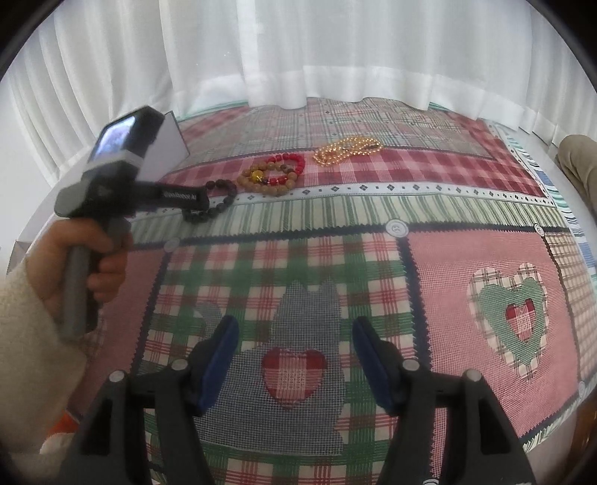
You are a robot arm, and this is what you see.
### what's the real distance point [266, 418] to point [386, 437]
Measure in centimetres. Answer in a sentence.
I'd say 8.5 cm.

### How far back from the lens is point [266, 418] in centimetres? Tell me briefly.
13.0 cm.

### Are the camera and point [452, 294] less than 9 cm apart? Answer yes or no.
No.

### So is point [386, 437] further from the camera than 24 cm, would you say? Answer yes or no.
No.

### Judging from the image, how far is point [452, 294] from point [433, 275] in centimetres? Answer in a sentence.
My estimate is 2.5 cm.

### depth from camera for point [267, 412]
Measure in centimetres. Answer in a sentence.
I'd say 13.3 cm.

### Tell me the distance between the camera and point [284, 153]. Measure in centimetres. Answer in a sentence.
Its depth is about 30.2 cm.

